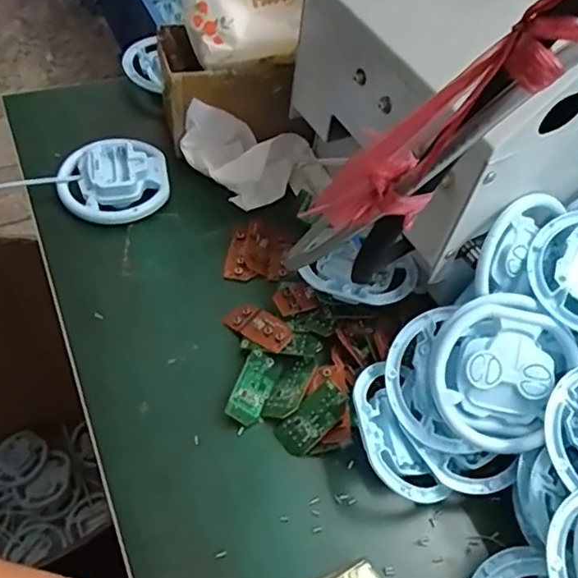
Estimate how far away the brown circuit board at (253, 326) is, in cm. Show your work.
Edge pixels: (232, 310), (288, 344)
True span: about 5.5 cm
Span in pixels = sqrt((288 - 232)^2 + (344 - 310)^2) = 66 px
Focal length: about 580 px
Distance = focal length * true span / span in pixels = 580 * 5.5 / 66 = 48.3 cm
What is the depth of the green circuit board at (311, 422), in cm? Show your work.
Edge pixels: (345, 393), (287, 452)
True span: about 6.2 cm
Span in pixels = sqrt((345 - 287)^2 + (452 - 393)^2) = 83 px
Distance = focal length * true span / span in pixels = 580 * 6.2 / 83 = 43.3 cm
